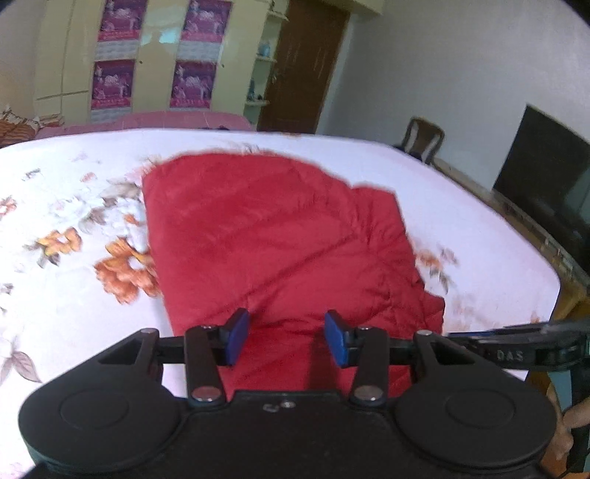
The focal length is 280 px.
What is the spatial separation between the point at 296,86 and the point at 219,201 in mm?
3310

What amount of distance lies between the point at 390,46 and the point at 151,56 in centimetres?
239.4

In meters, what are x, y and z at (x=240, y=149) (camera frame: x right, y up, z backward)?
(-0.114, 0.217, -0.552)

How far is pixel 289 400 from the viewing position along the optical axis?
0.057m

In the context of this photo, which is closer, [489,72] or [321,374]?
[321,374]

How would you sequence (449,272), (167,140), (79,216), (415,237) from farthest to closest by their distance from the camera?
(167,140) → (415,237) → (449,272) → (79,216)

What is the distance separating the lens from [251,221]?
0.174 metres

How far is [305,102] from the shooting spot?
3074 mm

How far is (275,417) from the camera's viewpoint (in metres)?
0.054

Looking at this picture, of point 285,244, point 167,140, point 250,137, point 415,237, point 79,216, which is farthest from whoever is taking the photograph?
point 250,137

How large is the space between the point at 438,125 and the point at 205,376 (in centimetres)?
265.7

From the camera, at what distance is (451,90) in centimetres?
183.0

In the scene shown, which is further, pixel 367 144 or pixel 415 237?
pixel 367 144

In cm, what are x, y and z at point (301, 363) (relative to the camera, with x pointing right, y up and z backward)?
(0.4, -5.6, -12.9)

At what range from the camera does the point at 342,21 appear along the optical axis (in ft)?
8.221

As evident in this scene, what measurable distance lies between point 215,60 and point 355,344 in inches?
102.48

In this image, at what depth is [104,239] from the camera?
0.237 meters

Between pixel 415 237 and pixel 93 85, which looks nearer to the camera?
pixel 415 237

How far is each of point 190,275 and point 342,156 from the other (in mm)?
634

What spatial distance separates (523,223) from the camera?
1369mm

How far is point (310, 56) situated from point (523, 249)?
3173mm

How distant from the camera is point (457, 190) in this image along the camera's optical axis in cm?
80.5

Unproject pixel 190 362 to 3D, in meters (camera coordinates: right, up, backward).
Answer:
(-0.030, -0.033, -0.071)
